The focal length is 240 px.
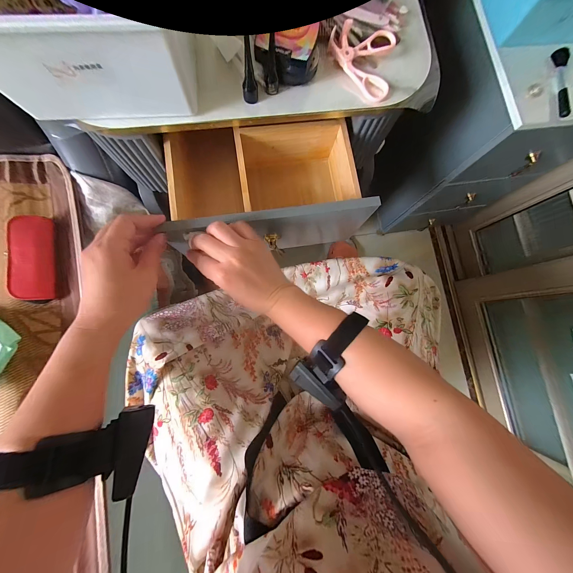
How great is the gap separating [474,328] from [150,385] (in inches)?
41.45

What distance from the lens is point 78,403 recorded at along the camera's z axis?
0.20 meters

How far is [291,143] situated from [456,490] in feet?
1.43

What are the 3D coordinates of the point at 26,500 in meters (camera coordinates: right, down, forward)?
(-0.177, 0.146, 0.164)

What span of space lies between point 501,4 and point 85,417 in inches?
31.75

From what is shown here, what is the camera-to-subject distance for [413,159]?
697 mm

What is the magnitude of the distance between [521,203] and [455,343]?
20.78 inches

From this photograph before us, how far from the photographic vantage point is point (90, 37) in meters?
0.20

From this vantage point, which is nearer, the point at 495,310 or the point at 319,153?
the point at 319,153

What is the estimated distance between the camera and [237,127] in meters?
0.34

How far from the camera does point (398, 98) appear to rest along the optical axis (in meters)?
0.32

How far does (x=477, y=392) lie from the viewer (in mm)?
906

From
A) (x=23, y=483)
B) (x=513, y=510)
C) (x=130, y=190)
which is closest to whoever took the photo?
(x=513, y=510)

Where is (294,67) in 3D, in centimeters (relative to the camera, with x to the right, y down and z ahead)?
(0.9, -25.7, 28.4)

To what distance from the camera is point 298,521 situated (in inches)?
9.35

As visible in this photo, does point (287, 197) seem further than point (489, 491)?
Yes

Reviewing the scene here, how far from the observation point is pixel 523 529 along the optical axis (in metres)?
0.14

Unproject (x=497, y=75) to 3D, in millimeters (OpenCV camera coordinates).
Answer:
(363, -363, 416)

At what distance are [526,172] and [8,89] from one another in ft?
3.77

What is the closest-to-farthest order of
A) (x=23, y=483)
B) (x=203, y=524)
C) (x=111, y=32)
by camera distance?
(x=23, y=483), (x=111, y=32), (x=203, y=524)

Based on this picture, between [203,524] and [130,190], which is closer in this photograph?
[203,524]

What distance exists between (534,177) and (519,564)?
99.5 centimetres

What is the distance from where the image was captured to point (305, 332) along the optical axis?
26.7 cm
